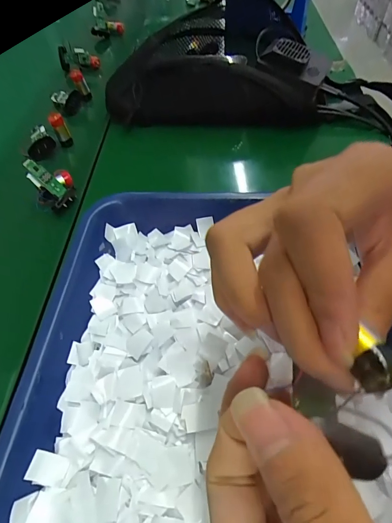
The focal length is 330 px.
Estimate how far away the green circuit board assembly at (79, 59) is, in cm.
52.1
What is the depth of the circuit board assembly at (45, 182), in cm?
34.0
